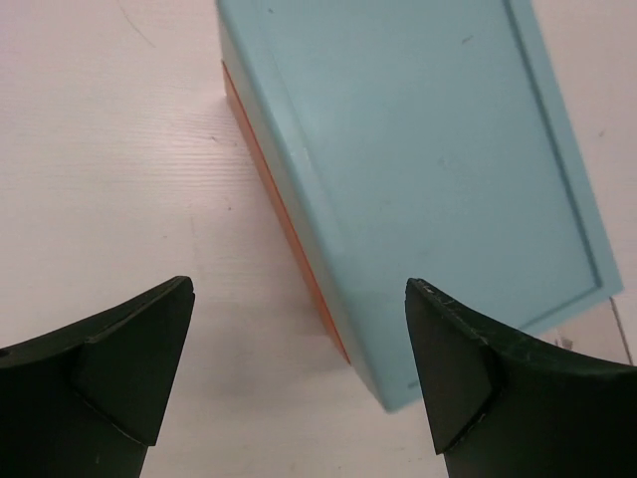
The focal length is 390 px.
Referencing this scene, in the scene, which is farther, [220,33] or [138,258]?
[138,258]

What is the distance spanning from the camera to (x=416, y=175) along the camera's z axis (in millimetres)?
204

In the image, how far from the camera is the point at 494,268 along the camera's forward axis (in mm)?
215

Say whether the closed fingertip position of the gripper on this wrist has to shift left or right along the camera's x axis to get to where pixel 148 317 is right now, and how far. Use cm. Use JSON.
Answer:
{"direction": "left", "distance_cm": 4.1}

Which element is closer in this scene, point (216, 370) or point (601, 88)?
point (216, 370)

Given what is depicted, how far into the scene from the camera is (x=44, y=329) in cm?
30.9

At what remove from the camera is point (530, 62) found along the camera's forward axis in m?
0.21

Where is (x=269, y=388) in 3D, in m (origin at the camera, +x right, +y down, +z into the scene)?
(-0.037, 0.129, 0.344)

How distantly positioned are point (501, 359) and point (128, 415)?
3.52 inches

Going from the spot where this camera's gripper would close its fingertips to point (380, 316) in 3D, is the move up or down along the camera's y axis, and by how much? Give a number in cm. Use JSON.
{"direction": "down", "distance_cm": 2.2}

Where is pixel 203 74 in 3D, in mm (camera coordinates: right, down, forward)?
(-88, -139, 320)

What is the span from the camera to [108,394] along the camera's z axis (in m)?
0.09

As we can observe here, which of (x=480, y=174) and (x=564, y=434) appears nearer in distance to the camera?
(x=564, y=434)

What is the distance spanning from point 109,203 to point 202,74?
0.13m

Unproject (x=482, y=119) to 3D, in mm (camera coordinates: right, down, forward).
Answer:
(92, -67, 209)

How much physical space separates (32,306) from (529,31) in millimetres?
389

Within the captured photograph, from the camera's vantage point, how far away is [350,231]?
19.9cm

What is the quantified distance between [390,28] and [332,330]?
211 mm

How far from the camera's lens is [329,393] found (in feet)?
1.16

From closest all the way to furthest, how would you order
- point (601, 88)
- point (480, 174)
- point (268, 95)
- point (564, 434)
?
point (564, 434), point (268, 95), point (480, 174), point (601, 88)

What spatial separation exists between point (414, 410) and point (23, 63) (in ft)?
1.45

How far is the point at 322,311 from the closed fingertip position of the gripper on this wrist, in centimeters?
17.1

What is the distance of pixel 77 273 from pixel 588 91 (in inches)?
19.70

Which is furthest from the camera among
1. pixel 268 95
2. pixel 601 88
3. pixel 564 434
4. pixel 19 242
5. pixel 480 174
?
pixel 601 88

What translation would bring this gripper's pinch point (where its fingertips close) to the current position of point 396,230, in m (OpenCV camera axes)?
(0.050, -0.023, 0.055)

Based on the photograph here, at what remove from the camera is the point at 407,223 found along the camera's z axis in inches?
8.08

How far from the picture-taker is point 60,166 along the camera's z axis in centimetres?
30.5
